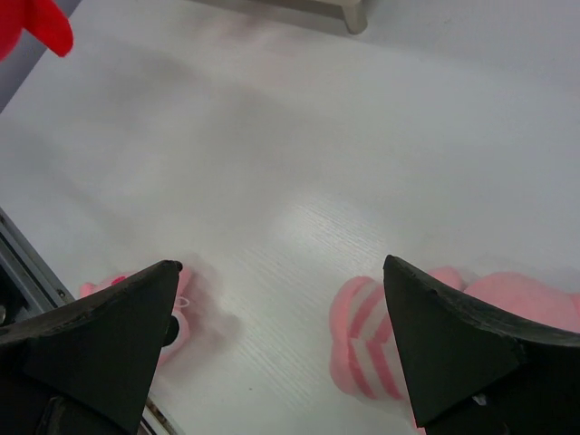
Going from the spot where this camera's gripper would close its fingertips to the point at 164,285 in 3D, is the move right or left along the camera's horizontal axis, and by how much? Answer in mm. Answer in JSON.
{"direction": "left", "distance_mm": 42}

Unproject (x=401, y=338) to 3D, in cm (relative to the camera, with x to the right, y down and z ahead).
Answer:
(3.8, 4.1, 12.5)

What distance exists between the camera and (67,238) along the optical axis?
1.605ft

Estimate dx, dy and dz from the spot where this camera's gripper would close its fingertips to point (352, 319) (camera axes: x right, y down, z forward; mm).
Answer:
(49, 52, 107)

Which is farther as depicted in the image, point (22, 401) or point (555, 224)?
point (555, 224)

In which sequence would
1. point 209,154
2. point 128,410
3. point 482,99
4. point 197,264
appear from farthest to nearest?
point 209,154
point 197,264
point 482,99
point 128,410

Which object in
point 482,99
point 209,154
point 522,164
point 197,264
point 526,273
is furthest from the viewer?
point 209,154

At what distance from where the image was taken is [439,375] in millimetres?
93

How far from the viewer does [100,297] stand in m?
0.099

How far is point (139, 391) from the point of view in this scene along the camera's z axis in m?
0.111

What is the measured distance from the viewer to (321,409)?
31.1 cm

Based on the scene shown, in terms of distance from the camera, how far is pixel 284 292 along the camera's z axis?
35.4 centimetres

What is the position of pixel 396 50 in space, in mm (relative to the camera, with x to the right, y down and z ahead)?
(114, -185, 387)

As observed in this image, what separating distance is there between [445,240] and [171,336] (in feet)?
0.839

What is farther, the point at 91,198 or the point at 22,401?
the point at 91,198

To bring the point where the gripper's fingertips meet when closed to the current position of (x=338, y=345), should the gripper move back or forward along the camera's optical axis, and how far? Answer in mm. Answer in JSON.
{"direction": "forward", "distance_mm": 112}

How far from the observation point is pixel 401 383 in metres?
0.240

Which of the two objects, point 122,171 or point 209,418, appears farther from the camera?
point 122,171

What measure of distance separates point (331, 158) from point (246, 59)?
7.66 inches

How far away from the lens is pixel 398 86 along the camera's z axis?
1.228 feet

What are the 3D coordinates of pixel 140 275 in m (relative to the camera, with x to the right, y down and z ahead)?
(-0.051, 0.018, 0.119)

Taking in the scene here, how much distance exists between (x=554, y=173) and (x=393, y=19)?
23.8 cm

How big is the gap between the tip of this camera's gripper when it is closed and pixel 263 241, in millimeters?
231

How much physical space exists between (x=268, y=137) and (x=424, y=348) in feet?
1.131

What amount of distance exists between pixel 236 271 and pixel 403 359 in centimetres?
27.5

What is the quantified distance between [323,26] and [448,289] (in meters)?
0.417

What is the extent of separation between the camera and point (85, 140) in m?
0.535
